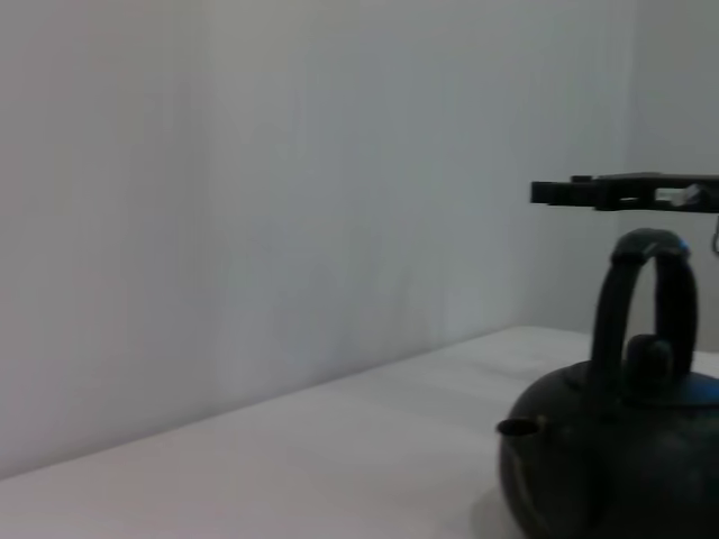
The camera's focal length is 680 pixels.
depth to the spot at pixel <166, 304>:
0.493m
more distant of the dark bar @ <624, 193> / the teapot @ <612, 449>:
the dark bar
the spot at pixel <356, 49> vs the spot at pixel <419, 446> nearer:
the spot at pixel <419, 446>
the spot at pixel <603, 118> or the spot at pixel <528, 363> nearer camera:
the spot at pixel <528, 363>
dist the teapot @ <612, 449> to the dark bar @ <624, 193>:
0.204m
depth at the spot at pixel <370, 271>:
0.638m
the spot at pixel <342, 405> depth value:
0.559m
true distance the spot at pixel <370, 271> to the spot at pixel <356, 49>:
0.196m
